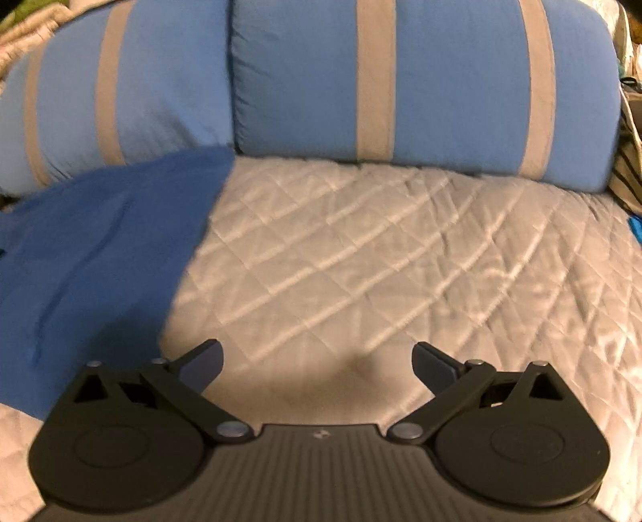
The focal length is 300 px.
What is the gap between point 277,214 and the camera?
0.919ft

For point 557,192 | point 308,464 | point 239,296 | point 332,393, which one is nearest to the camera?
point 308,464

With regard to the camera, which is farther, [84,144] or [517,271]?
[84,144]

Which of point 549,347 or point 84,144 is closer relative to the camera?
point 549,347

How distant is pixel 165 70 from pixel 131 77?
0.06 m

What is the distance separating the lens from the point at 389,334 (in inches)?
7.39

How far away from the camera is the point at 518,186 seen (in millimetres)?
296

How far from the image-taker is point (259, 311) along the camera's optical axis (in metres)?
0.20

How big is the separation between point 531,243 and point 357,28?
29.2cm

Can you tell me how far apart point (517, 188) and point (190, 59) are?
1.408 ft

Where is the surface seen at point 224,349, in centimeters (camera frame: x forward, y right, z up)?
(18.1, -6.1, -4.9)

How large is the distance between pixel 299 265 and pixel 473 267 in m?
0.14

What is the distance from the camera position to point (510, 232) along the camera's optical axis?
0.835ft

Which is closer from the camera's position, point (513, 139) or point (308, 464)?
point (308, 464)

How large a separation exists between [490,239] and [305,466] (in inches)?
10.52

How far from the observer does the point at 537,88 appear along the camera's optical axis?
0.25 m

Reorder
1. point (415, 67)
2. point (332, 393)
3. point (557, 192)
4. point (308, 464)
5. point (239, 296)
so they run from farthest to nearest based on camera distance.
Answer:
point (557, 192) → point (415, 67) → point (239, 296) → point (332, 393) → point (308, 464)

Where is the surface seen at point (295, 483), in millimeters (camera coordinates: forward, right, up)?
(42, -4, -36)

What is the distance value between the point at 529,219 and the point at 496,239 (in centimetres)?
6.2

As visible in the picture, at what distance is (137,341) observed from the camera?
16.4 cm

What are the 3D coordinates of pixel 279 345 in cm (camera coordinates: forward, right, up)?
(18.3, -2.6, -4.6)

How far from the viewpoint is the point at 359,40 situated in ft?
0.85

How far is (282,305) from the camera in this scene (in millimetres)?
206
